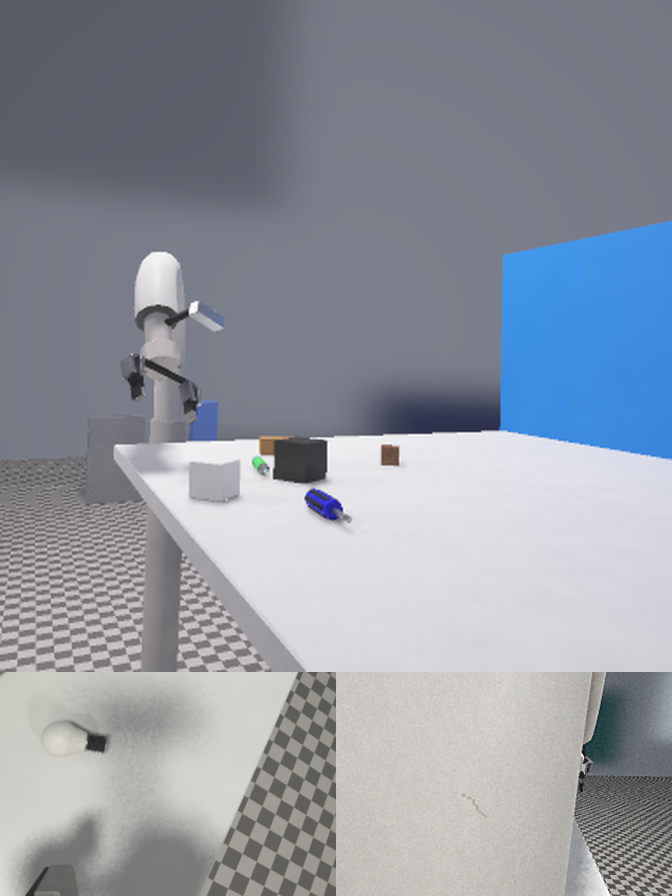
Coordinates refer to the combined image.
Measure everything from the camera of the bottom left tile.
Q1. Move the end effector until it points at the bulb at (70, 740) — how far in each direction, sideways and vertical?
A1. Left by 7.8 cm, up by 2.9 cm

Q2. What advance is still needed to bring the fingertips level with the bulb at (70, 740)?
A2. 8.2 cm

